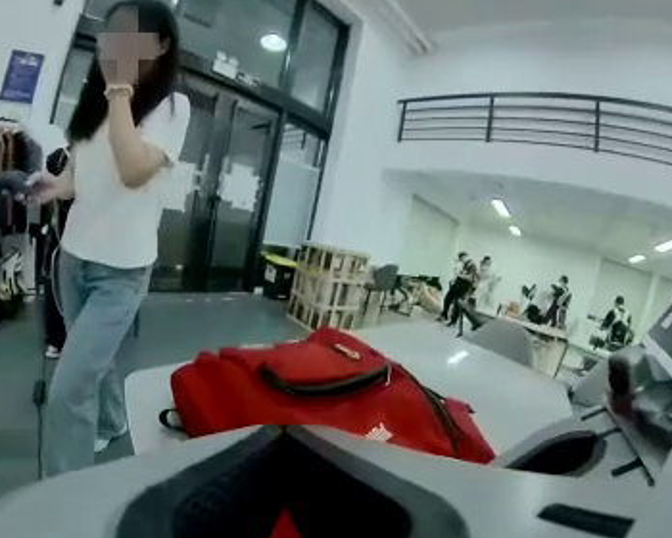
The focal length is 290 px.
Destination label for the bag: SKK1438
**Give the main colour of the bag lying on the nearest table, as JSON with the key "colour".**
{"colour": "red"}

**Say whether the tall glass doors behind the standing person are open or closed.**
They look closed

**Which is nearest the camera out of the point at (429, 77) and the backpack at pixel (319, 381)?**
the backpack at pixel (319, 381)

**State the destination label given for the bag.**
SKK1438

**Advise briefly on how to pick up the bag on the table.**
Grip its carry strap and lift slowly

